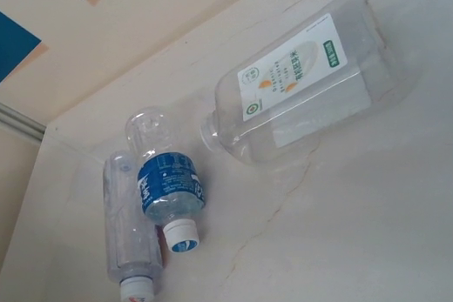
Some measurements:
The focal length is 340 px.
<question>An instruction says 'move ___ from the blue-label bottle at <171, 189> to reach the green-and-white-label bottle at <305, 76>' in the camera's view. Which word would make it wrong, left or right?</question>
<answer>left</answer>
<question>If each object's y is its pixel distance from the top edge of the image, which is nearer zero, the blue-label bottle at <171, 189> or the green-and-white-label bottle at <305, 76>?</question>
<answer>the green-and-white-label bottle</answer>
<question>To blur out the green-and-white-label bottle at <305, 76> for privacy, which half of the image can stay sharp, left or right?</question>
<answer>left</answer>
